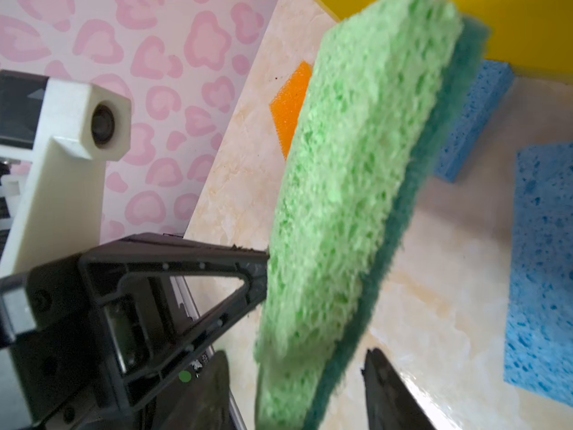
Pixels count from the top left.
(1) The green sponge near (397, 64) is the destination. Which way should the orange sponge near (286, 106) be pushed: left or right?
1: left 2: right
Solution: 2: right
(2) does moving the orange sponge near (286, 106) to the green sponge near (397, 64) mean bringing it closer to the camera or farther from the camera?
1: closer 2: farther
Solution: 1: closer
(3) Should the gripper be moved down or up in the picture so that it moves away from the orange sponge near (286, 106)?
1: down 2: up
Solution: 1: down
